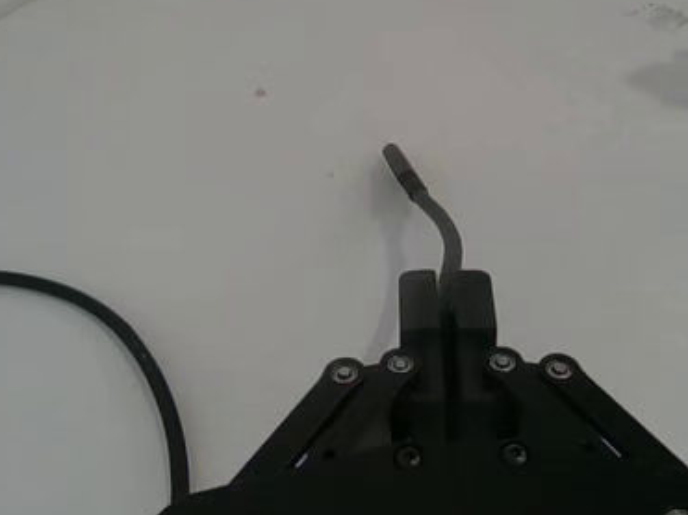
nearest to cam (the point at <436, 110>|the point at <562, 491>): The point at <562, 491>
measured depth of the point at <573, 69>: 28 cm
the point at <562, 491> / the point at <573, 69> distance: 21 cm
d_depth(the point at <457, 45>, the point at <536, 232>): 7 cm
